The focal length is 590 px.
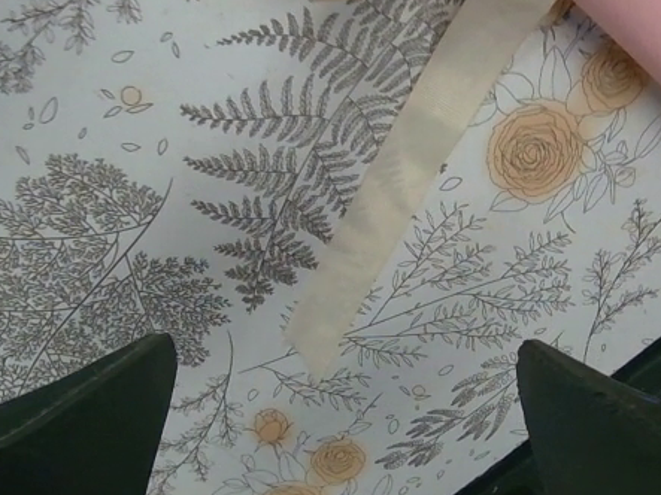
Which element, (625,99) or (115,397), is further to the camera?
(625,99)

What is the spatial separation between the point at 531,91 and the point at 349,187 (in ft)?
0.26

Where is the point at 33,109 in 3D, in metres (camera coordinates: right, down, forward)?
(-0.112, -0.052, 0.226)

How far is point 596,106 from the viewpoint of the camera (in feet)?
0.76

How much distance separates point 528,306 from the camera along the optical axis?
261mm

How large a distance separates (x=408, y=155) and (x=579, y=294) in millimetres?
103

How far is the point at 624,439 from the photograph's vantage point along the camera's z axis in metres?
0.09

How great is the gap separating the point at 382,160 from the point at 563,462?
147mm

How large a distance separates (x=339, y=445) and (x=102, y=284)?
0.444 feet

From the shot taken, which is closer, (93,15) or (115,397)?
(115,397)

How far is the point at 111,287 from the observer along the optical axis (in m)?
0.25

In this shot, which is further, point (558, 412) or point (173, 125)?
point (173, 125)

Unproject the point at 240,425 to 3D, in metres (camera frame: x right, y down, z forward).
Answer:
(-0.043, 0.086, 0.280)

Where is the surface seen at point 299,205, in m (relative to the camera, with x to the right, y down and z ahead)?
(-0.013, -0.017, 0.242)

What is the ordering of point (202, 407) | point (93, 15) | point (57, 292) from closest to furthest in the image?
point (93, 15) → point (57, 292) → point (202, 407)

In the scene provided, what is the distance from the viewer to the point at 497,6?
19.5 cm

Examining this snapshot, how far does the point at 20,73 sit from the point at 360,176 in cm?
13.3

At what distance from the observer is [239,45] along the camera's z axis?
0.22m

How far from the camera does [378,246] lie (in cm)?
24.9

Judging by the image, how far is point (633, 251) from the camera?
253 mm

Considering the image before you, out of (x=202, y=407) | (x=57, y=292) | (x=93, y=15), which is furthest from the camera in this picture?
(x=202, y=407)

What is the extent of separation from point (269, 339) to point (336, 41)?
12.9 cm

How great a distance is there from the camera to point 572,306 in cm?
26.1
